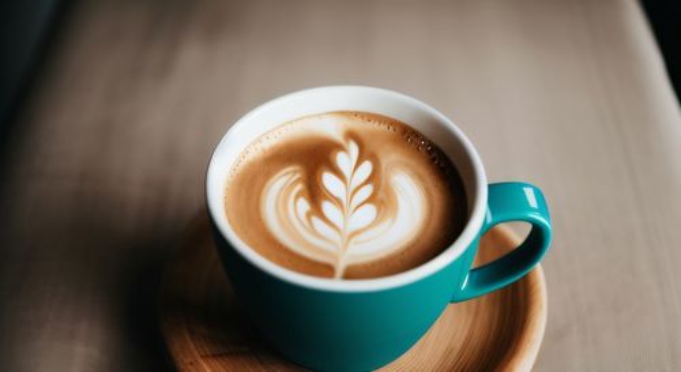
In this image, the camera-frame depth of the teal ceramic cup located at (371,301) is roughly 30.5 cm.
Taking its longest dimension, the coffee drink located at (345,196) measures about 8.6 cm.
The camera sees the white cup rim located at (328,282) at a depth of 30.0 cm.
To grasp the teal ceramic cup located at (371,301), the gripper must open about 9.3 cm.
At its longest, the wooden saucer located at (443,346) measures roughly 14.2 cm.
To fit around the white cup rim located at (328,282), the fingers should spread 9.1 cm.
